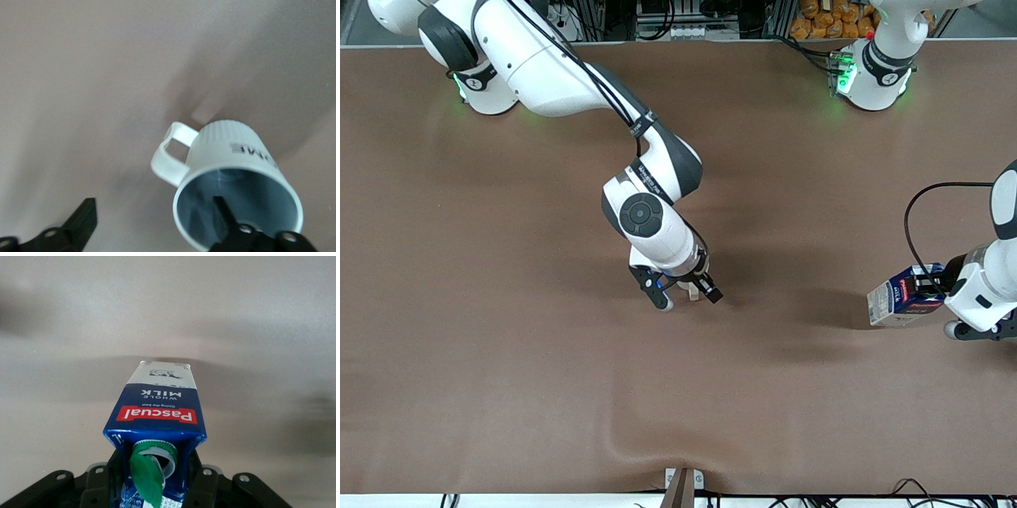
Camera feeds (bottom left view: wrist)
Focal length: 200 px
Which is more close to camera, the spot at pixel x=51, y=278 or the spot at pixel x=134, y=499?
the spot at pixel x=134, y=499
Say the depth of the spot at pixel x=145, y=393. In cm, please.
17.4 cm
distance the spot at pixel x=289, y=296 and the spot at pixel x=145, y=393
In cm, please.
30.8 cm
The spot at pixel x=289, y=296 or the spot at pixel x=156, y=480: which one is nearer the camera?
the spot at pixel x=156, y=480
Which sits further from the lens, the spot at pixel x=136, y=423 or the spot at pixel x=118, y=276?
the spot at pixel x=118, y=276
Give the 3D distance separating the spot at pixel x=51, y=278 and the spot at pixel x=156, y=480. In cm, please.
35.7 cm
